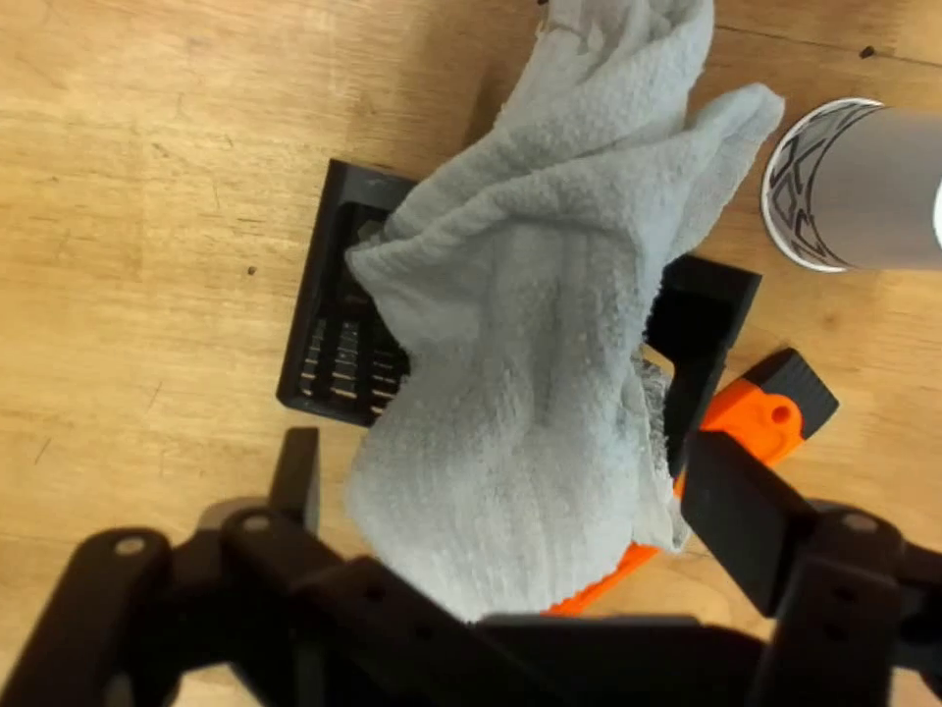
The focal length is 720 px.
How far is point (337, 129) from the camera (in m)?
0.331
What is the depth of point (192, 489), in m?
0.383
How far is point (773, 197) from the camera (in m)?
0.331
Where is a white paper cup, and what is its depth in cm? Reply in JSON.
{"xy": [867, 191], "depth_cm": 27.7}
